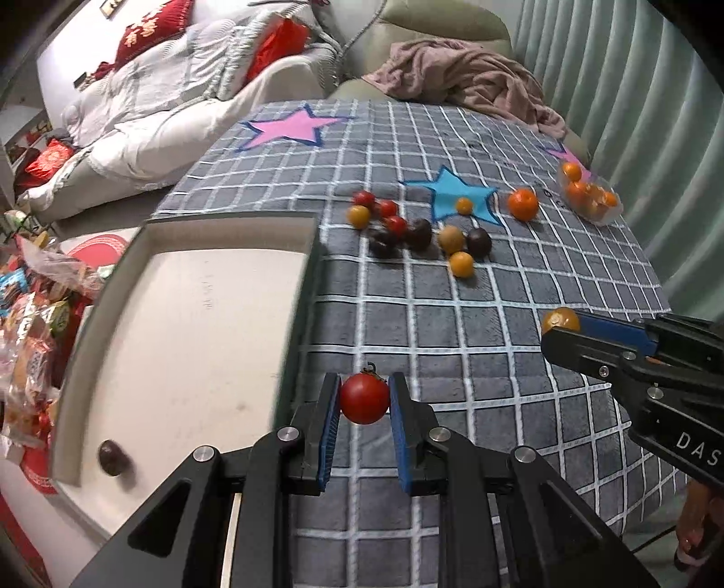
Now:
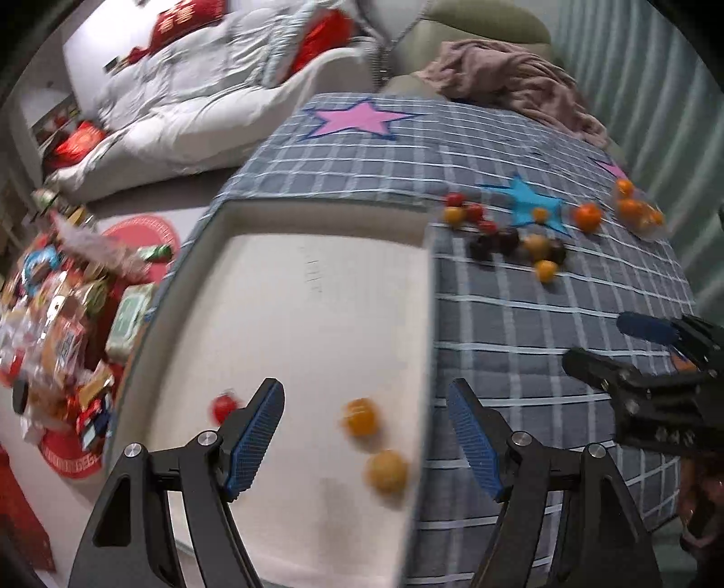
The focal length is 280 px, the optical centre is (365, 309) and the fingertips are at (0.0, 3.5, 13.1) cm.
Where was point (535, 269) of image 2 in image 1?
[449, 263]
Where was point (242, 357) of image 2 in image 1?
[146, 373]
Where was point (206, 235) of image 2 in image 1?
[131, 257]
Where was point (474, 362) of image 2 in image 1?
[364, 366]
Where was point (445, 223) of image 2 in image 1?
[348, 224]
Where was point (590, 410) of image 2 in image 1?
[517, 415]
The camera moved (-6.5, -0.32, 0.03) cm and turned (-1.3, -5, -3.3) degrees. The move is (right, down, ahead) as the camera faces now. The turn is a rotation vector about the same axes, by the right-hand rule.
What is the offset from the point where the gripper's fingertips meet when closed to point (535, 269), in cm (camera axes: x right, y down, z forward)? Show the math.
In image 1: (449, 263)
Lens distortion: too large to triangulate
Depth by eye ≈ 23.5 cm
Right of the camera ≈ 16.7 cm
Down from the camera ≈ -3.9 cm
Offset = (right, down, depth) - fingertips = (16.7, -3.9, 23.5) - (0.0, 3.5, 13.1) = (16.7, -7.4, 10.4) cm
Would the fingertips close on that exact spot? no
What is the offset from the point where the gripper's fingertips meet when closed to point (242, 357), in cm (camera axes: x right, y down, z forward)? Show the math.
In image 1: (146, 373)
Lens distortion: too large to triangulate
Depth by eye ≈ 19.3 cm
Right of the camera ≈ -9.2 cm
Down from the camera ≈ 3.6 cm
Offset = (right, down, depth) - fingertips = (-9.2, 3.6, 19.3) - (0.0, 3.5, 13.1) = (-9.2, 0.1, 6.2) cm
Would the fingertips close on that exact spot? no
